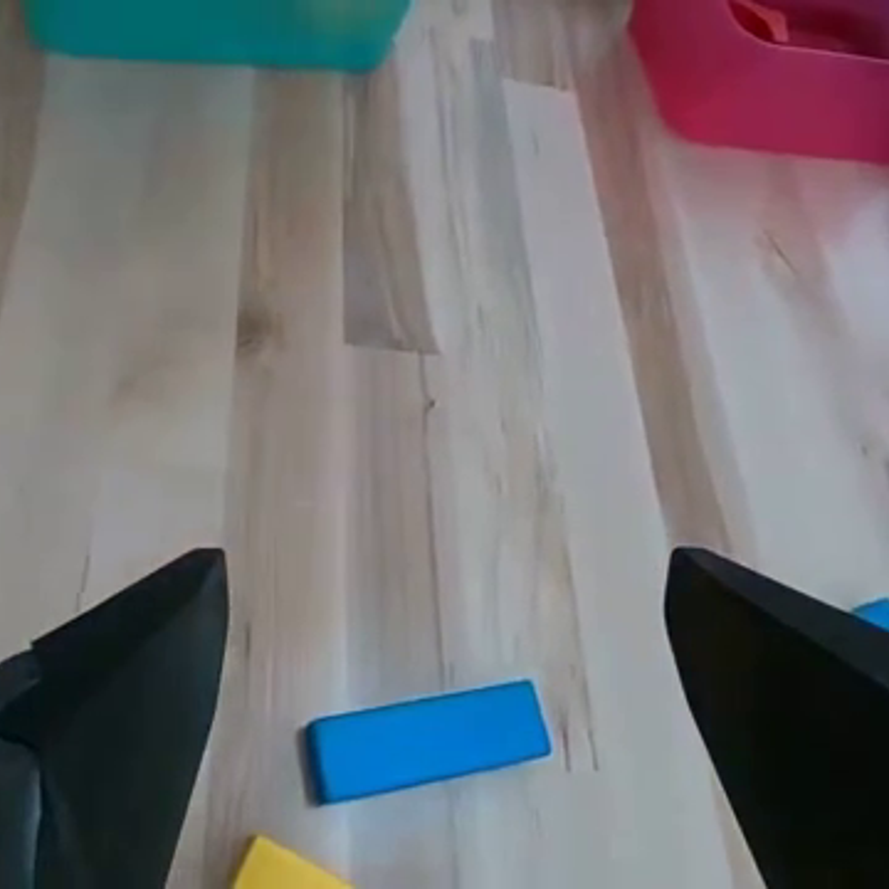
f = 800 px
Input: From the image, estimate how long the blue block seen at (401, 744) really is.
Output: about 75 mm
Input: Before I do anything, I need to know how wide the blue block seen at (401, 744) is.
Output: about 24 mm
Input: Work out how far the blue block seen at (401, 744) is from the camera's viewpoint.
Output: about 246 mm
